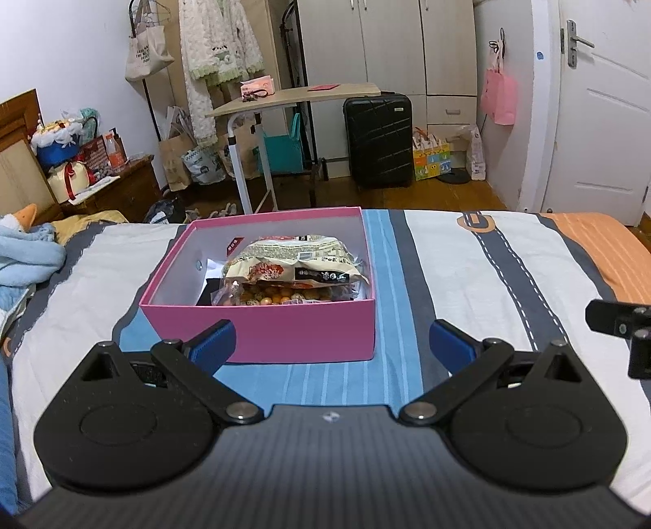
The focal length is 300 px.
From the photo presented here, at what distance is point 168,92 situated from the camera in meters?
1.549

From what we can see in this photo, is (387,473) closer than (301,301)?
Yes

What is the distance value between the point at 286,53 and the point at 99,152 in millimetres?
1255

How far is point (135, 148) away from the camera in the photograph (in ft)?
4.671

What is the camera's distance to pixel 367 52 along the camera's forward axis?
1.405 m

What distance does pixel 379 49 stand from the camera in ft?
4.581

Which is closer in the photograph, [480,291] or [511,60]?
[480,291]

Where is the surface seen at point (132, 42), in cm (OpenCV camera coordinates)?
(-114.7, -123.0, 115.5)

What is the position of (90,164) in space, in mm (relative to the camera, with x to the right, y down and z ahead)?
(-1026, -381, 963)

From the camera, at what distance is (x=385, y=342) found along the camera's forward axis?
38.1 centimetres

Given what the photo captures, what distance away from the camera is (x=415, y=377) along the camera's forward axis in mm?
330

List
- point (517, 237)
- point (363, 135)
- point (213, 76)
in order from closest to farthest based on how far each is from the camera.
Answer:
point (517, 237) < point (213, 76) < point (363, 135)

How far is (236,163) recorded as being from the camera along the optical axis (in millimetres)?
1003

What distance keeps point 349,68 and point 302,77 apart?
0.906ft

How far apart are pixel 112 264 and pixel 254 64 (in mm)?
1341

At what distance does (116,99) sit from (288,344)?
1.715 m

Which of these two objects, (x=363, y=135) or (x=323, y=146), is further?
(x=323, y=146)

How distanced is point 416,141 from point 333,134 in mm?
501

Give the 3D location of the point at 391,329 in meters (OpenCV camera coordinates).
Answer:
(0.083, 0.103, 0.395)

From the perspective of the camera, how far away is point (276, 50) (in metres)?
1.479

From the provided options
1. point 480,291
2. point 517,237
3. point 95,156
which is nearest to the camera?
point 480,291

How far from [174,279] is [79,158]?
1.052 metres

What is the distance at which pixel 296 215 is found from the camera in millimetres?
467
